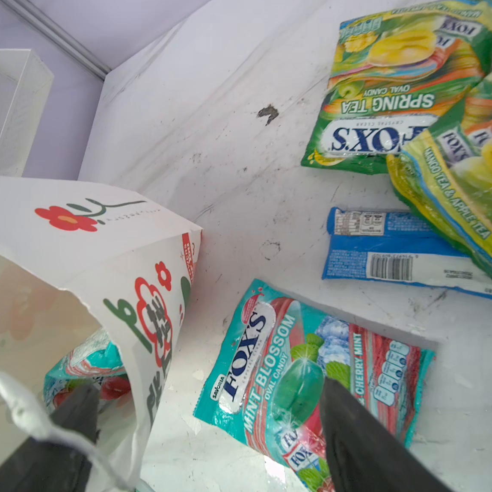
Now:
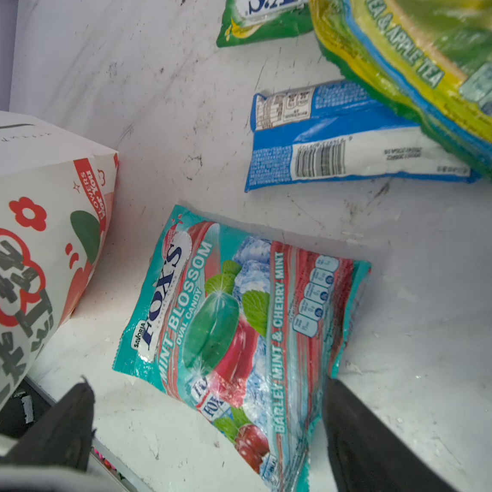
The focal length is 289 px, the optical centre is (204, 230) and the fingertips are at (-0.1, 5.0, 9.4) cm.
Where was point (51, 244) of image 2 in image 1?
[173, 303]
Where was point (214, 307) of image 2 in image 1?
[300, 371]
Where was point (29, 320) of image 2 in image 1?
[165, 364]
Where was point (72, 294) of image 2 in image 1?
[175, 345]
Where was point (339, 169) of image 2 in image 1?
[407, 277]
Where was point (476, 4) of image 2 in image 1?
out of view
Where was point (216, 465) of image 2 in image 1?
out of view
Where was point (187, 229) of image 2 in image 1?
[269, 301]
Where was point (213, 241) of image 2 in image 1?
[295, 316]
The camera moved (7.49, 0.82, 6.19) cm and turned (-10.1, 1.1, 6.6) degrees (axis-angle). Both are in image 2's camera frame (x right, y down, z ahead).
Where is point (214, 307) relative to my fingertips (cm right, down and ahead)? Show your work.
Match in image 1: (300, 371)
Lens distortion: small
With the camera's turn undone = (300, 371) rotated by (10.1, -1.1, -6.6) degrees = (300, 301)
Shift in x = 300 - 214 = 86 px
Pixels from centre = 300 - 204 = 96 px
Depth = (focal length * move right - pixels from centre * move ahead) / shift = (289 * 7.49 - 96 * 6.19) / 86 = (2164.61 - 594.24) / 86 = 1570.37 / 86 = 18.3 cm
Right of the camera ~ 0.6 cm
Down from the camera ~ 4.6 cm
Offset = (right, down, depth) - fingertips = (0.6, 4.6, 18.3) - (-0.1, 5.0, 9.4) = (0.7, -0.4, 8.9) cm
Between the fingers? no
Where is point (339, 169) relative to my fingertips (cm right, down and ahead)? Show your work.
Match in image 1: (407, 277)
Lens distortion: small
With the camera's turn undone = (407, 277) rotated by (10.1, -1.1, -6.6) degrees = (399, 203)
Shift in x = 399 - 339 = 60 px
Pixels from centre = 399 - 204 = 195 px
Depth = (focal length * move right - pixels from centre * move ahead) / shift = (289 * 7.49 - 195 * 6.19) / 60 = (2164.61 - 1207.05) / 60 = 957.56 / 60 = 16.0 cm
Right of the camera ~ 7.5 cm
Down from the camera ~ -3.1 cm
Offset = (right, down, depth) - fingertips = (7.5, -3.1, 16.0) - (-0.1, 5.0, 9.4) = (7.6, -8.1, 6.6) cm
Between the fingers? no
